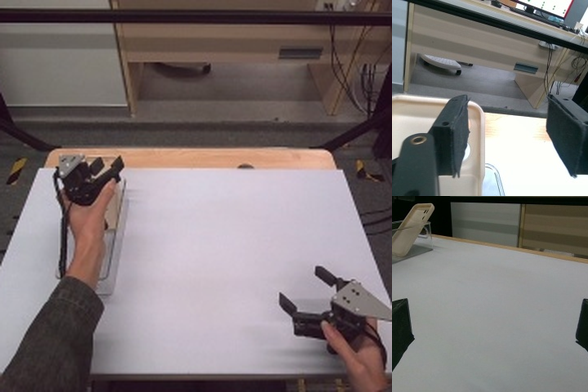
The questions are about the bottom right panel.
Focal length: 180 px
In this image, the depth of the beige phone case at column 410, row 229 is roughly 41.1 cm.
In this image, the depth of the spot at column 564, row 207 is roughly 128.3 cm.
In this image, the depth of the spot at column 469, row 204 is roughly 161.4 cm.
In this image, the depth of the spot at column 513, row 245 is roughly 157.9 cm.
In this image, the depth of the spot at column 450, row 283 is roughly 31.9 cm.
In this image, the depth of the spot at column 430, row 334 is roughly 20.9 cm.
